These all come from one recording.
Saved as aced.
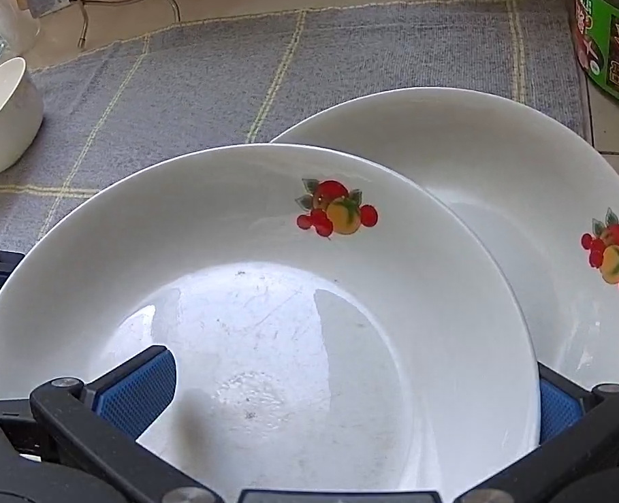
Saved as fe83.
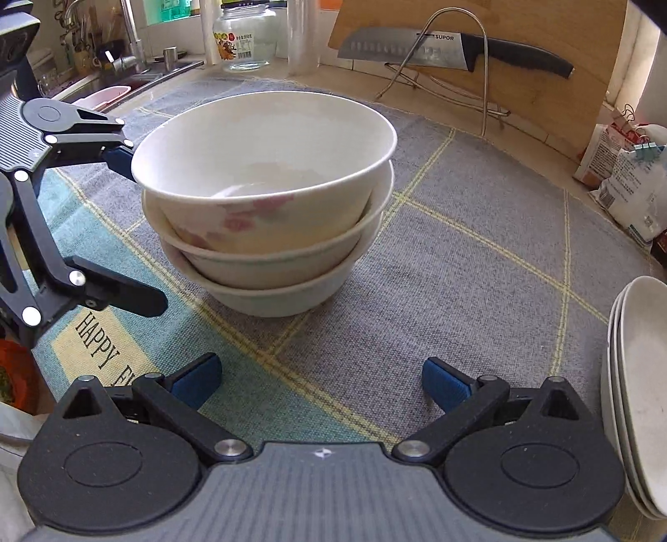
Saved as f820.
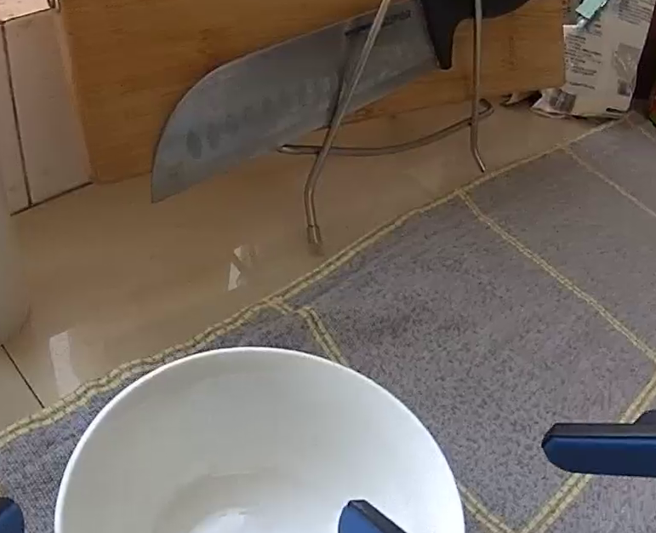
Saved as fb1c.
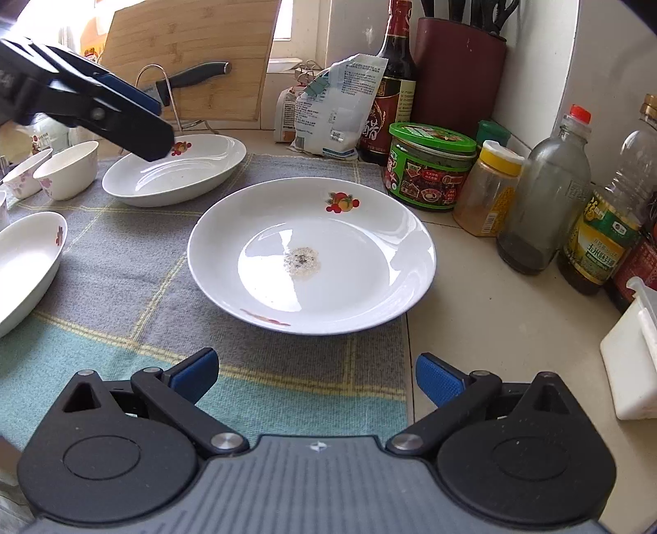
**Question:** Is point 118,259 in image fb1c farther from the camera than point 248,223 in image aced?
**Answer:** Yes

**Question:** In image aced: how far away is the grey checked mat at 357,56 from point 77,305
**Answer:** 21.3 cm

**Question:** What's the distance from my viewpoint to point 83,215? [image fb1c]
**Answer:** 28.2 cm

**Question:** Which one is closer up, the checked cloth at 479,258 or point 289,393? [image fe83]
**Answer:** Point 289,393

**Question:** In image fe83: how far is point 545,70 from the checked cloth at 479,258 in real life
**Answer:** 24.5 cm

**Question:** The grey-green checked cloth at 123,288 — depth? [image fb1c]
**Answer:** 21.1 cm

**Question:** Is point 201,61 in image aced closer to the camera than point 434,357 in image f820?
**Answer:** No

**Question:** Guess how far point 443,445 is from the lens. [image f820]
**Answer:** 24.5 cm

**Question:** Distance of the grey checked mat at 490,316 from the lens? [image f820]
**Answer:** 30.8 cm

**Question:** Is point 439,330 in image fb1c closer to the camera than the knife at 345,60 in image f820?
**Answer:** Yes

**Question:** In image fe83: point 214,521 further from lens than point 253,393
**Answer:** No

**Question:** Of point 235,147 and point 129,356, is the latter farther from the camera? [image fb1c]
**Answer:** No

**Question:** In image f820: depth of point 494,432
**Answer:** 25.5 cm

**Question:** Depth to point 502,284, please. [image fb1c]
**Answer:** 24.6 cm

